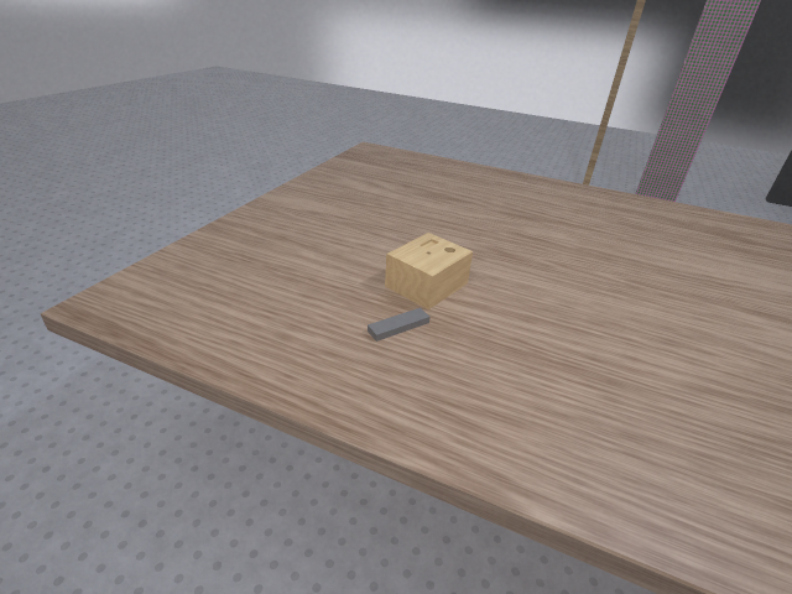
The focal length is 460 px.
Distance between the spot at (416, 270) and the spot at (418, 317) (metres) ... 0.064
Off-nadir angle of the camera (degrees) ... 55
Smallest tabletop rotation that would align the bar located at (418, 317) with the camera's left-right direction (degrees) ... 32
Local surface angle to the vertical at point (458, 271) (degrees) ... 0
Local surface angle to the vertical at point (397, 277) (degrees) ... 0
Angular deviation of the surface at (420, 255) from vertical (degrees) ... 89
